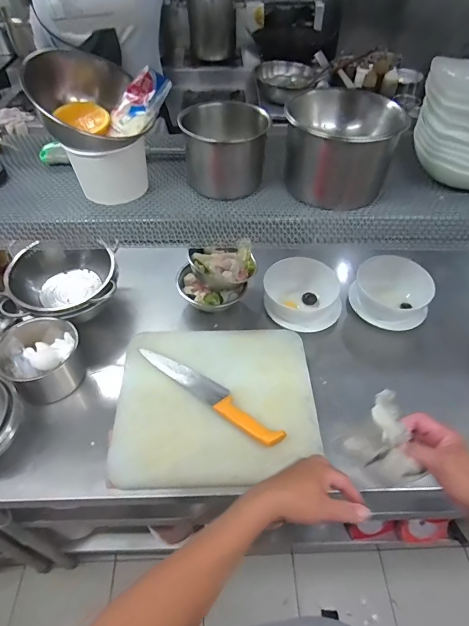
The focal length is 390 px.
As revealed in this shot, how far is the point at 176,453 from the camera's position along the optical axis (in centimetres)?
71.9

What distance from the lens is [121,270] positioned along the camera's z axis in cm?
107.5

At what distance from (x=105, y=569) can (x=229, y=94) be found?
2198 millimetres

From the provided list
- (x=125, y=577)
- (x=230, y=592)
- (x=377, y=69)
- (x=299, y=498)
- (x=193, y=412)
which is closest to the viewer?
(x=299, y=498)

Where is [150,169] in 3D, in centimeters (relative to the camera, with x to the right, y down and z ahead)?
(-12.9, -22.0, 59.8)

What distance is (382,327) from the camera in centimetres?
93.8

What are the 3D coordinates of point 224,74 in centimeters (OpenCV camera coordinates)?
(-5.5, -129.7, 212.2)

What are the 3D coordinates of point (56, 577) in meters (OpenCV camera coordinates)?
(-0.608, 0.899, 1.328)

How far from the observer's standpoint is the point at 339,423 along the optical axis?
78.0 centimetres

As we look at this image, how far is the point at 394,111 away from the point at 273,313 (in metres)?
0.51

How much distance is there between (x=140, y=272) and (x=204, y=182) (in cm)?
59.5

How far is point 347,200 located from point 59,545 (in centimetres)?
124.9

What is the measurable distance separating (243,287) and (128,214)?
46.7 cm

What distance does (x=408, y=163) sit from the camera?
23.44 inches

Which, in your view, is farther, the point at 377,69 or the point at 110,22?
the point at 377,69

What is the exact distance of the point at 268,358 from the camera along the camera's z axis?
32.47 inches

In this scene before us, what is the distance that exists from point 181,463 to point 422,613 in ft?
3.72

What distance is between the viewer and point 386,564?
4.401 ft

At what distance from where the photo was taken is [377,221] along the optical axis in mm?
527

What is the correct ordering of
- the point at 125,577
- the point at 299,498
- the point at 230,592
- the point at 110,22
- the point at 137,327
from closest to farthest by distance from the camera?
the point at 110,22 → the point at 299,498 → the point at 137,327 → the point at 230,592 → the point at 125,577

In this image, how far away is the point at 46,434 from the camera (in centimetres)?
80.6

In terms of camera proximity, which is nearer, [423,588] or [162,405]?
[162,405]

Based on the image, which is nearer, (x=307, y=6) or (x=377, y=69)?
(x=377, y=69)
